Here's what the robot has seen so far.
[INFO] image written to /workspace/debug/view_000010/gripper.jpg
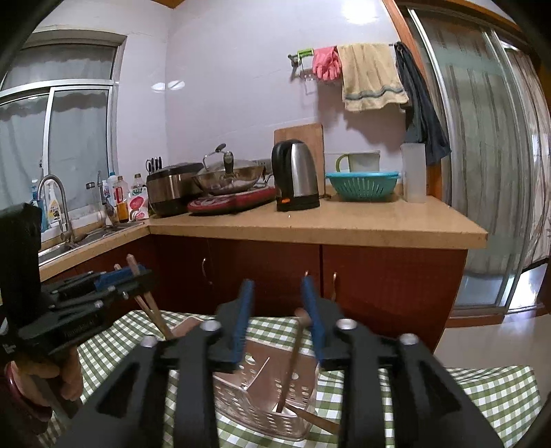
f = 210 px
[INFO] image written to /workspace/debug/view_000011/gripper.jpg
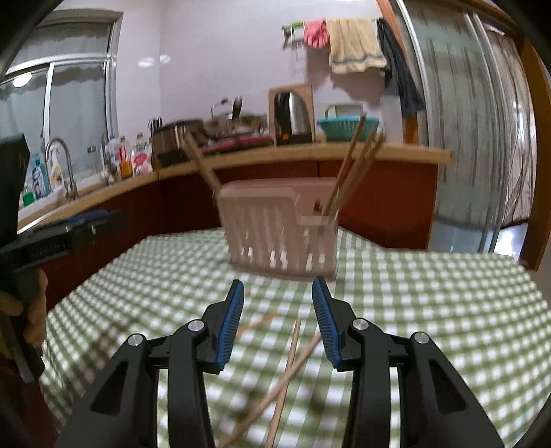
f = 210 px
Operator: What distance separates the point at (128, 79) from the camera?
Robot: Approx. 0.952 m
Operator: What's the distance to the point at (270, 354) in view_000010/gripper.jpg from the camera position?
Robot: Approx. 0.207 m
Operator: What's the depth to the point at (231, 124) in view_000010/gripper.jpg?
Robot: Approx. 1.118 m
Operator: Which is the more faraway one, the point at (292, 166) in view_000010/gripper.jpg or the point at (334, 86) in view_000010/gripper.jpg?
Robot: The point at (334, 86) in view_000010/gripper.jpg
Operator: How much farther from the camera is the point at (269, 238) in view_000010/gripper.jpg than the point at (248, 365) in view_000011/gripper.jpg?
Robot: 0.330 m
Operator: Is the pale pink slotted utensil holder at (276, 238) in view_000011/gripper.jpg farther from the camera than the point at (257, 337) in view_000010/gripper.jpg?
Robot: No
